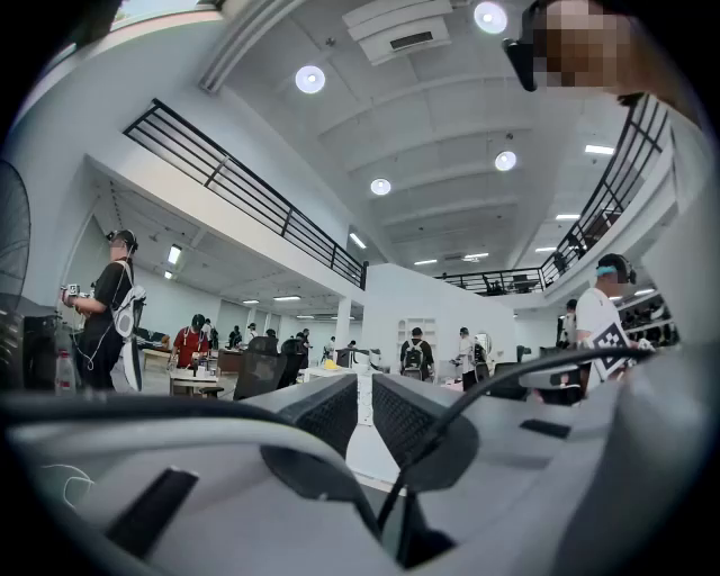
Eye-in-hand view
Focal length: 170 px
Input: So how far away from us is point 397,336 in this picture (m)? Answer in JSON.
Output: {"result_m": 4.15}
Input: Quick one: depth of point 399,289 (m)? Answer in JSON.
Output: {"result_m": 4.66}
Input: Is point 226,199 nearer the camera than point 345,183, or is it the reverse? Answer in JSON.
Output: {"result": "point 226,199"}
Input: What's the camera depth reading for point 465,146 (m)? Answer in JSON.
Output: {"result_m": 3.09}
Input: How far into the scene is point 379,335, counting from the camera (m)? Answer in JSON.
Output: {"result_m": 4.40}
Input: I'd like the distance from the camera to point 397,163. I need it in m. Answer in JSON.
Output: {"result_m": 3.90}
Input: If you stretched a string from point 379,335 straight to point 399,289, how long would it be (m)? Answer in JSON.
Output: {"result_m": 1.39}
